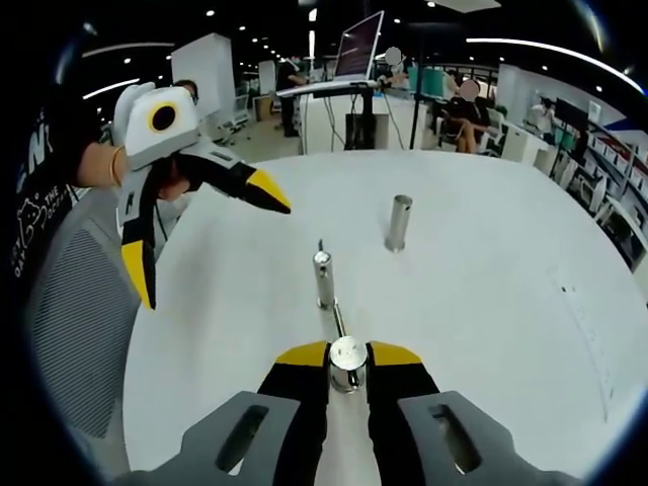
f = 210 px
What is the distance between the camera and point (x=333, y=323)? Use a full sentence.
The camera is separated from point (x=333, y=323) by 7.1 inches.
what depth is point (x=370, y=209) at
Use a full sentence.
The distance from the camera to point (x=370, y=209) is 12.0 inches.
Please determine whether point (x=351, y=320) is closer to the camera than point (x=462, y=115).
yes
